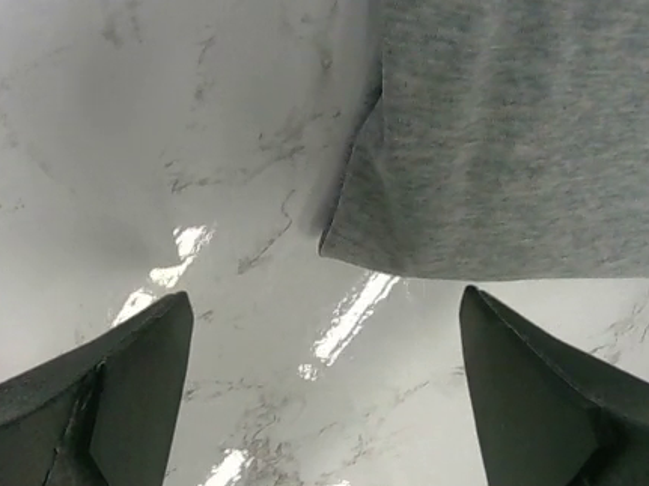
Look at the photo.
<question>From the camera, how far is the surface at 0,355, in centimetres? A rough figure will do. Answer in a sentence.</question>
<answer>It's 16 cm away.</answer>
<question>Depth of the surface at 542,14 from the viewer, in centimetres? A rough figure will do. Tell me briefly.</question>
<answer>14 cm or so.</answer>
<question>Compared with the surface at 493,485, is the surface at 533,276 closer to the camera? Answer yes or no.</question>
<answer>no</answer>
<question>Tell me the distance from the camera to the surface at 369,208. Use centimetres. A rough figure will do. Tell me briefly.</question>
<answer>Approximately 16 cm.</answer>
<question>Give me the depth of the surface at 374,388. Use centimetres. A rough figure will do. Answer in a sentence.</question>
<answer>The camera is 21 cm from the surface at 374,388.</answer>
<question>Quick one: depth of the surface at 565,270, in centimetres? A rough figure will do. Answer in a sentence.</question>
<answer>Its depth is about 18 cm.</answer>
